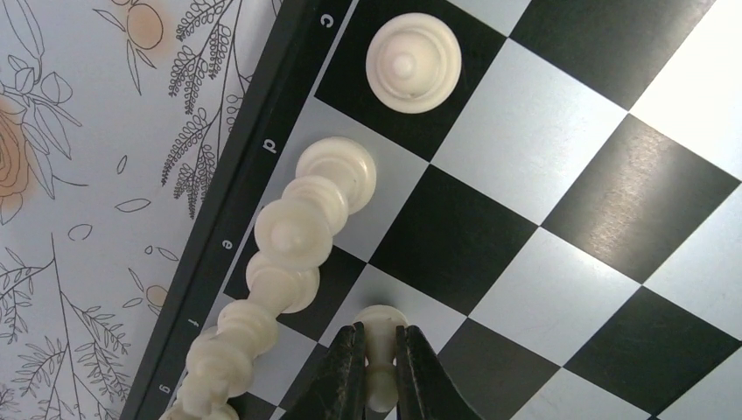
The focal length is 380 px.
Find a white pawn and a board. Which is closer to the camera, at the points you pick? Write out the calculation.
White pawn: pixel (300, 222), depth ≈ 5.7 cm
Board: pixel (544, 232), depth ≈ 9.4 cm
Comparison: 5.7 < 9.4
Answer: white pawn
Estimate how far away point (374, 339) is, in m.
0.093
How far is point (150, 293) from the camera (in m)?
0.135
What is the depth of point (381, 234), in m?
0.099
